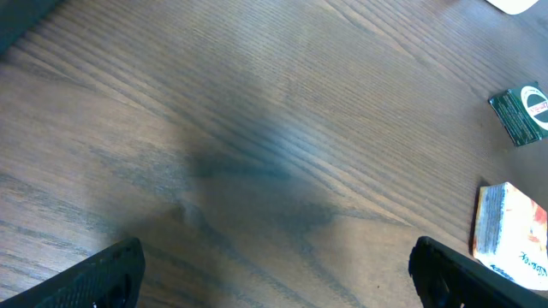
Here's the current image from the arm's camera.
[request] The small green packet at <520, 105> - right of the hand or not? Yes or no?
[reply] yes
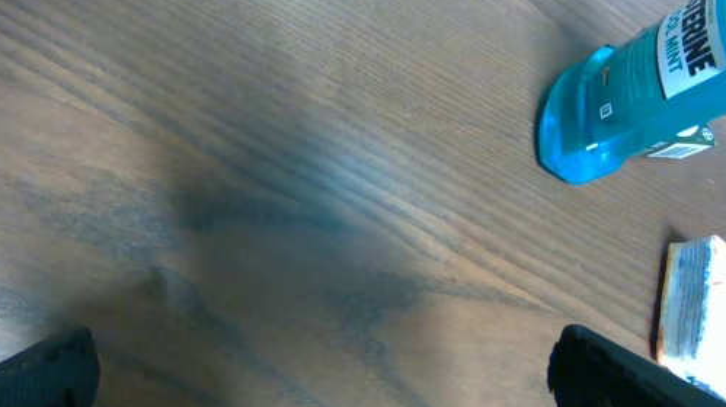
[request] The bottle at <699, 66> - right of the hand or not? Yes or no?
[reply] yes
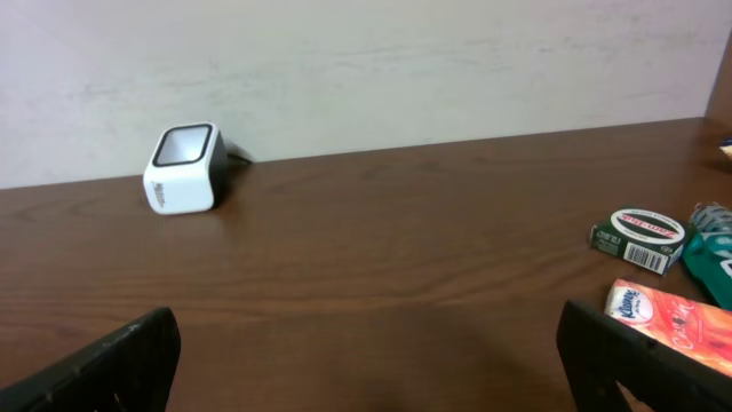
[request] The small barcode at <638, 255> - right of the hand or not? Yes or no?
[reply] yes
